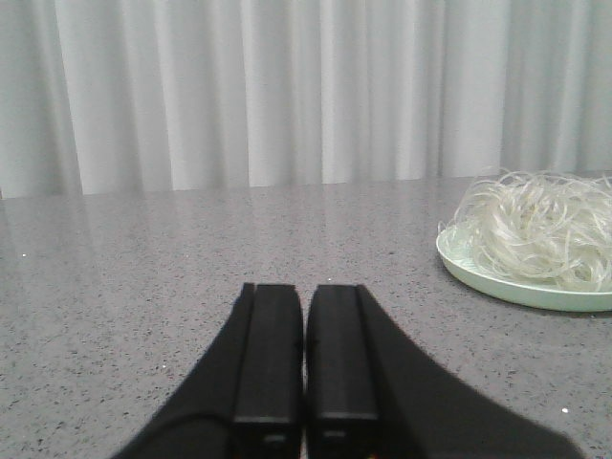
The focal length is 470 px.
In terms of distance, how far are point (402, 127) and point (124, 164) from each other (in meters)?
0.48

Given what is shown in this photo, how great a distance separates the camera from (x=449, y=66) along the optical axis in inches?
30.81

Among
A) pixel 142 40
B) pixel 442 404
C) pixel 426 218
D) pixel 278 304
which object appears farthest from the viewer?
pixel 142 40

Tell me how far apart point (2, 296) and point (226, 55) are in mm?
484

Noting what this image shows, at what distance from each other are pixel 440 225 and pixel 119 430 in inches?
16.18

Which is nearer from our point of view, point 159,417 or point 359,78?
point 159,417

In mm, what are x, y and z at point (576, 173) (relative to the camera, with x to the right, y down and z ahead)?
(451, -58, 792)

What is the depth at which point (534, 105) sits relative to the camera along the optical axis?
801 mm

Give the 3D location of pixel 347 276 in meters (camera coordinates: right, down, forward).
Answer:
(0.037, 0.062, 0.425)

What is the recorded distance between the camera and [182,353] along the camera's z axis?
0.32m

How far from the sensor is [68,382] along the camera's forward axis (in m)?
0.29

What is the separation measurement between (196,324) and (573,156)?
72.5cm

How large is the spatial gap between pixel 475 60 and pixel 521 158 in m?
0.19

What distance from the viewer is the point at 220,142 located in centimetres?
80.0

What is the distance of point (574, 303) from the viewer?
33.6cm

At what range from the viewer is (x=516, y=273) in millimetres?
375

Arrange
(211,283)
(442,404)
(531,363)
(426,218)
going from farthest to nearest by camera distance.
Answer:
(426,218) → (211,283) → (531,363) → (442,404)

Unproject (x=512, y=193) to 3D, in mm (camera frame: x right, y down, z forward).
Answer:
(176, -13, 405)

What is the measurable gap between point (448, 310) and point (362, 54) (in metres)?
0.52

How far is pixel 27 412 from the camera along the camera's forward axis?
26.8 cm

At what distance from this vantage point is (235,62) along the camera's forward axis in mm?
752

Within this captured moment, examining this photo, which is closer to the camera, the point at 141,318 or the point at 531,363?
the point at 531,363

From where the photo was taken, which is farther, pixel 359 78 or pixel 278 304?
pixel 359 78
